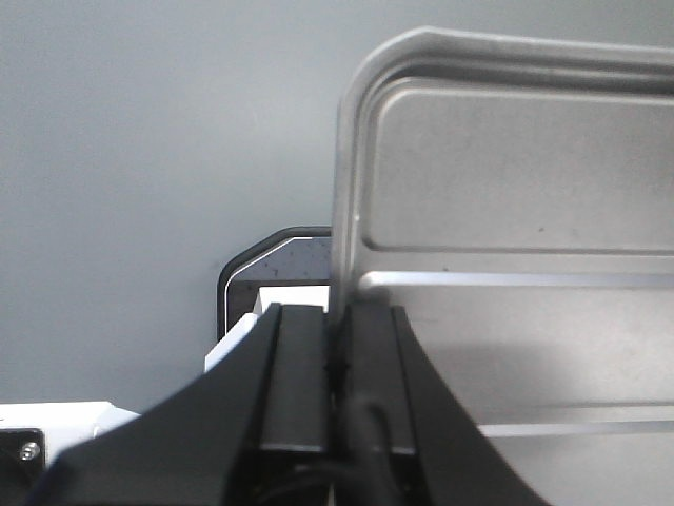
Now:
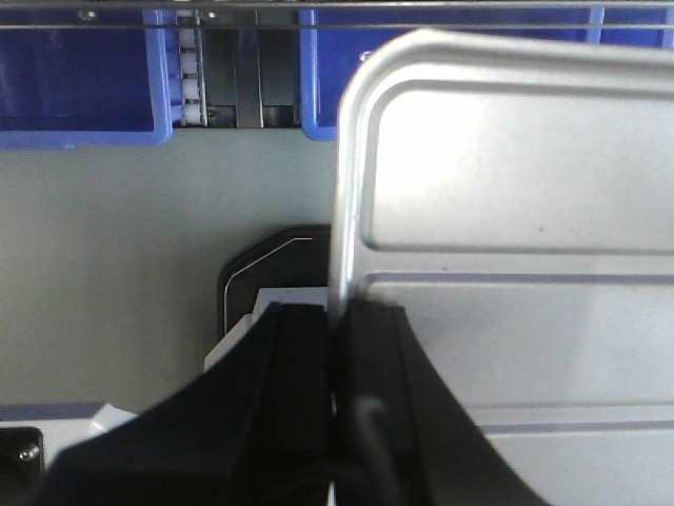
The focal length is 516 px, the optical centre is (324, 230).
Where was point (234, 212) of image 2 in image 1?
[235, 210]
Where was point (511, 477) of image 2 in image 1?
on the gripper
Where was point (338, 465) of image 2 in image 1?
on the gripper
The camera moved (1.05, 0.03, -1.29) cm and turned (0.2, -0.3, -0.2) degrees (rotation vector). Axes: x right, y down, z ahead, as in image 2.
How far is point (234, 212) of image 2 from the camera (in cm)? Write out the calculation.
Same point in image 1: (235, 210)
Lens distortion: small
With the camera's turn undone = (235, 210) rotated by (-0.2, 0.3, 0.2) degrees = (238, 212)
Shift in x = 238 - 234 = 4 px, too small to triangulate
Depth ~ 101.2 cm
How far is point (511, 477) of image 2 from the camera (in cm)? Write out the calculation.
Same point in image 1: it moves with the camera, so can't triangulate
Depth ~ 6.8 cm
